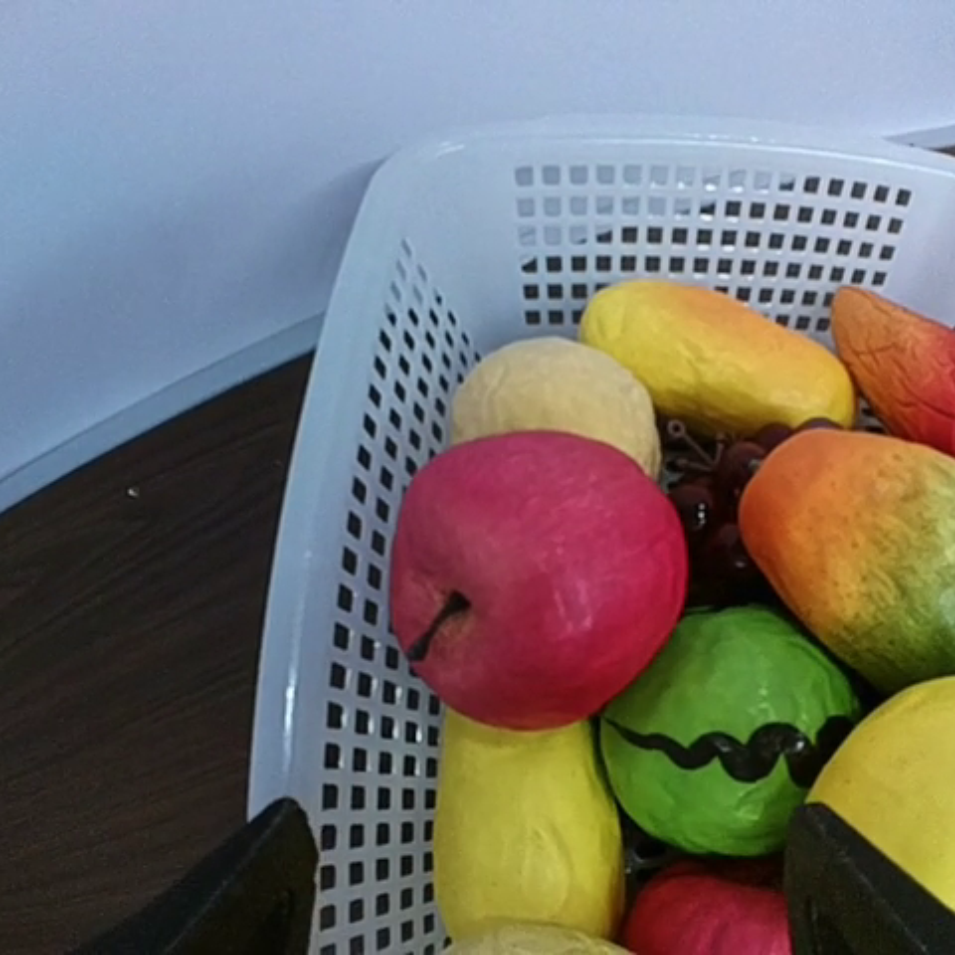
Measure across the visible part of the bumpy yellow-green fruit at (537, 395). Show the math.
Real size ~ 6.3 cm
Edges: (464, 382), (652, 416)
Apparent size = sqrt((652 - 464)**2 + (416 - 382)**2) = 191 px
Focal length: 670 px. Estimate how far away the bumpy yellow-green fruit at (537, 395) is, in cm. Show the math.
Depth = focal length * real size / apparent size = 670 * 6.3 / 191 = 22.1 cm
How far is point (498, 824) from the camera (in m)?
0.17
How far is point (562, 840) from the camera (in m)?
0.17
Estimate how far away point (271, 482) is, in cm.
28.8
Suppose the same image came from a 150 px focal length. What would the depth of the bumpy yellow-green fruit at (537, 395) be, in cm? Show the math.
Depth = focal length * real size / apparent size = 150 * 6.3 / 191 = 4.9 cm
